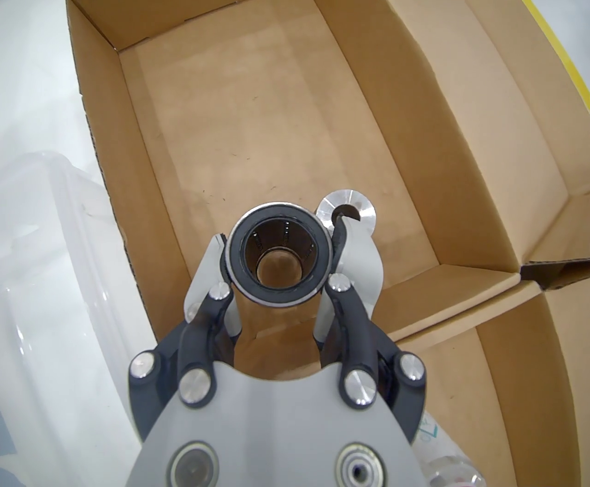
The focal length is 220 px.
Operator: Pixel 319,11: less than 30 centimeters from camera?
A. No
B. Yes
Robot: B
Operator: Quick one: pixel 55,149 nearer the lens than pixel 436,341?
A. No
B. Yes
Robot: A
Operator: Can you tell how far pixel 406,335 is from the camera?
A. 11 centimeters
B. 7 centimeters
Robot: A
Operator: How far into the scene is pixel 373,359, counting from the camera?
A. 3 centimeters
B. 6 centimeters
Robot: B
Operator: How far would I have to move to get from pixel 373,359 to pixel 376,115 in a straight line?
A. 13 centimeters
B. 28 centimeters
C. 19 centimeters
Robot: C
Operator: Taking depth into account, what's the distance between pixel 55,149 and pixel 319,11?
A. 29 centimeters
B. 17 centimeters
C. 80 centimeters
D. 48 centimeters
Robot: A
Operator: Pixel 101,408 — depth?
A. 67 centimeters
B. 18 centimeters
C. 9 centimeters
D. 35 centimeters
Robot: B
